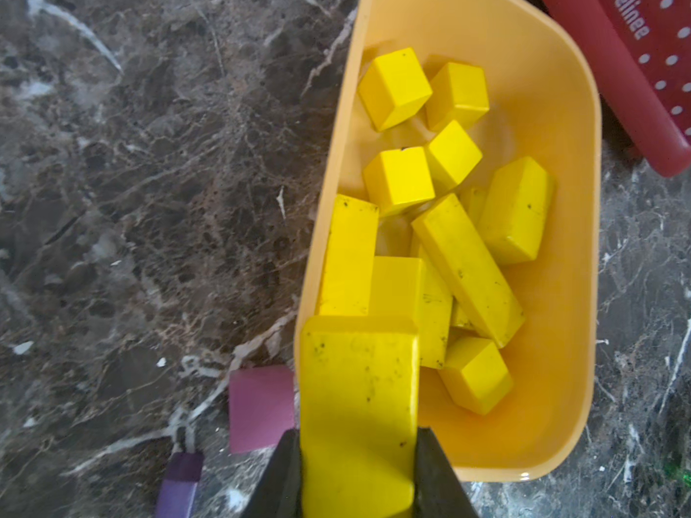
Exceeds 0.078 m in width: the small cube at x=476, y=377? No.
Straight-line distance, the yellow cube at x=395, y=89 to the yellow bar at x=358, y=373? 0.169 m.
Find the depth of the yellow cube at x=395, y=89. 0.197 m.
